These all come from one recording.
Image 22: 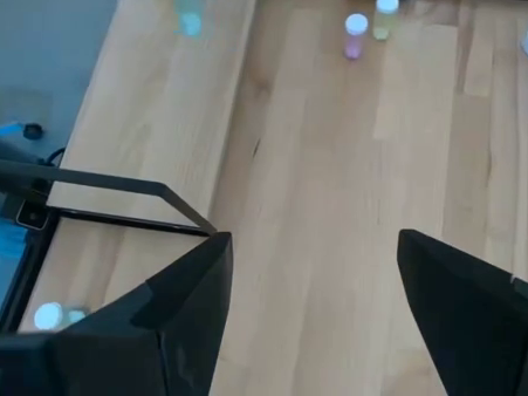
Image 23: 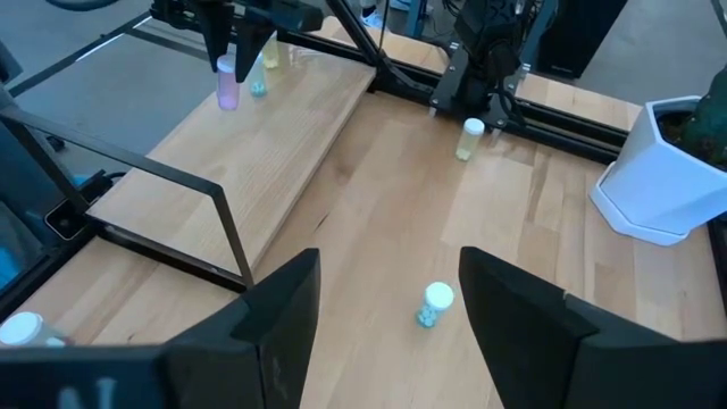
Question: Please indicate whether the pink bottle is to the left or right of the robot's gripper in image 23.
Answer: left

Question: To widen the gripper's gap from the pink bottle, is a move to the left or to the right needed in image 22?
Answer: left

